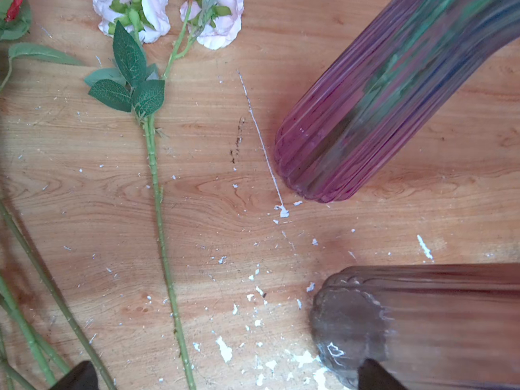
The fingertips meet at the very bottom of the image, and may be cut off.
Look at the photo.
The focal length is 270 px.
Laterally, the single pink-bloomed stem @ x=164, y=239 lies away from the gripper tips by 5.6 cm left.
The distance from the camera to the single pink-bloomed stem @ x=164, y=239 is 25.2 cm.
